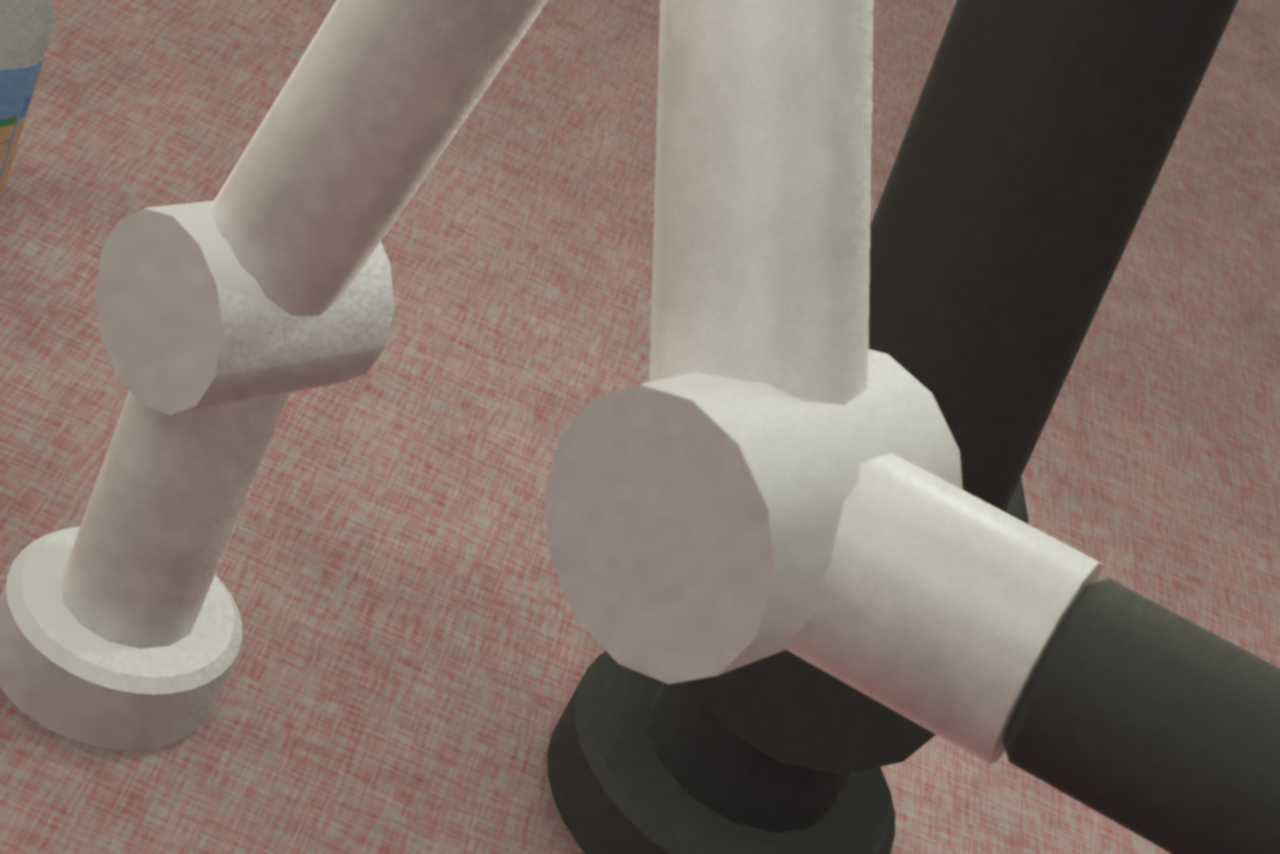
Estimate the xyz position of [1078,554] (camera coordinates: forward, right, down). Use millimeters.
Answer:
(450, 89, 26)

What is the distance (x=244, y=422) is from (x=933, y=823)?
358mm

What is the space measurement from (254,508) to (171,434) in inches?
7.48

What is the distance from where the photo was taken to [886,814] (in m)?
0.832

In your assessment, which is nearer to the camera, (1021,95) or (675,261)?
(675,261)

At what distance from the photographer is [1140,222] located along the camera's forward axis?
4.930 feet

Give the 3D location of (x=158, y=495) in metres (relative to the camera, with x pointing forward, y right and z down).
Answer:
(0.701, -0.153, 0.022)

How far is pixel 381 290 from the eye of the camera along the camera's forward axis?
68.8cm

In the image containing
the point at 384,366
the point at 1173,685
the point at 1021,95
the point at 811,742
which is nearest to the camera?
the point at 1173,685

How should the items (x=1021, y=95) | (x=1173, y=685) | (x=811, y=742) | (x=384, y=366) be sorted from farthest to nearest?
(x=384, y=366)
(x=811, y=742)
(x=1021, y=95)
(x=1173, y=685)

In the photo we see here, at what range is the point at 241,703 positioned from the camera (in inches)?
31.03

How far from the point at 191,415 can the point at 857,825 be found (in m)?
0.299

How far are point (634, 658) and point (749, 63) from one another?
12.7cm

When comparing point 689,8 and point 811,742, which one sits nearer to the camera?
point 689,8

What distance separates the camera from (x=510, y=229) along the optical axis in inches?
44.77

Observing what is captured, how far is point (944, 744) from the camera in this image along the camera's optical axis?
94.2 centimetres

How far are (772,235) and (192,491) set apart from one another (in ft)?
0.982

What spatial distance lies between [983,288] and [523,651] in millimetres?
283

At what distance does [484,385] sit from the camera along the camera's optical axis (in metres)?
1.013

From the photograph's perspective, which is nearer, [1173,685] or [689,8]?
[1173,685]

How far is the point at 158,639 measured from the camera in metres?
0.739

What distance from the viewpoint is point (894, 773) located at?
912mm

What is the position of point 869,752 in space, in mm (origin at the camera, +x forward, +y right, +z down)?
(740, 77, 109)
